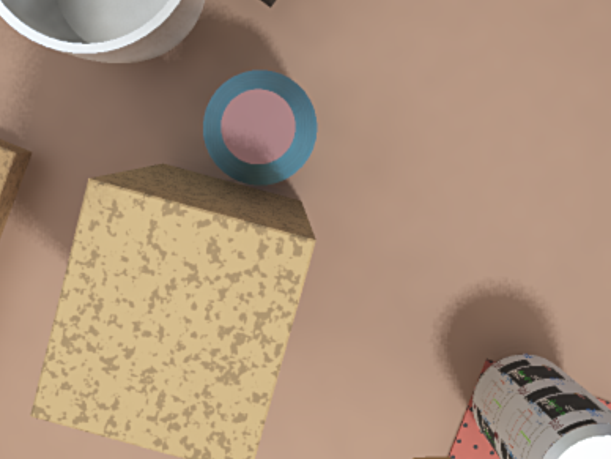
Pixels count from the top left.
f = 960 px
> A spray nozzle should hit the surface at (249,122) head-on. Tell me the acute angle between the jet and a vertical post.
0°
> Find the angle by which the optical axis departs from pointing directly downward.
5°
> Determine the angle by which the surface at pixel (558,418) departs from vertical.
0°
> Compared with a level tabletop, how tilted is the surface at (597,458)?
0°
